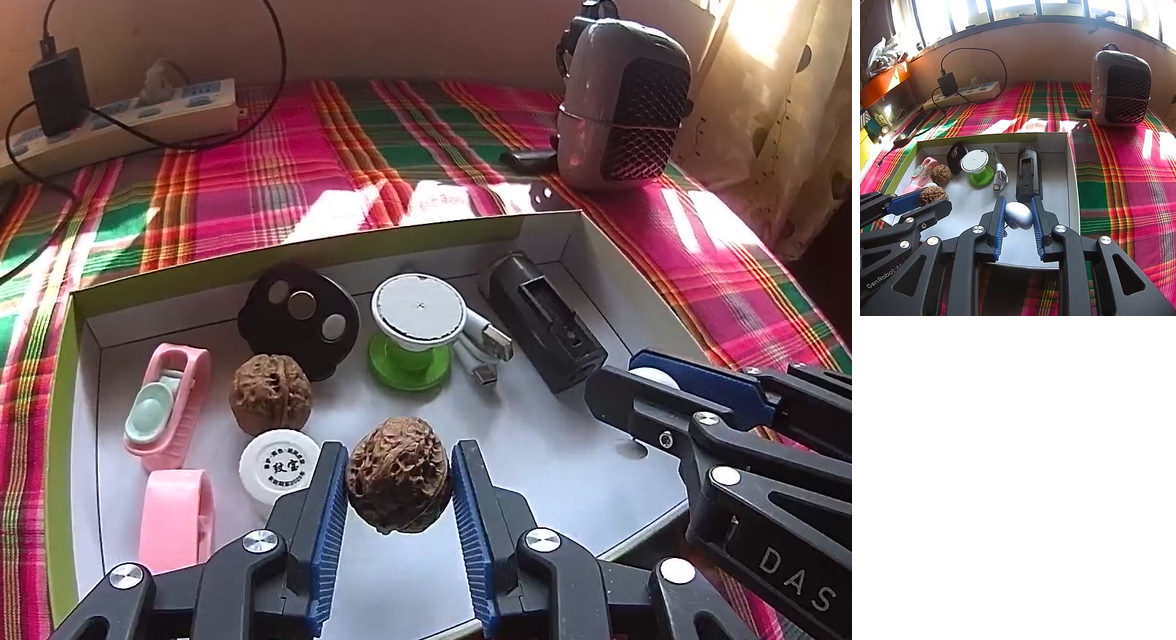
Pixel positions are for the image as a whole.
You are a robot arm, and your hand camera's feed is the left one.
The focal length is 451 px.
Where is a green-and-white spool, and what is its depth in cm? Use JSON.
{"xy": [415, 329], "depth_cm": 15.0}
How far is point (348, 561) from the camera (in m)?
0.128
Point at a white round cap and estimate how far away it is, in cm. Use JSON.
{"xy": [279, 465], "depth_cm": 12.7}
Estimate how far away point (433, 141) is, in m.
0.323
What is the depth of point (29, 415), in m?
0.141
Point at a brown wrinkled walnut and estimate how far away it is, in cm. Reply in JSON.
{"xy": [398, 487], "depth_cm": 10.1}
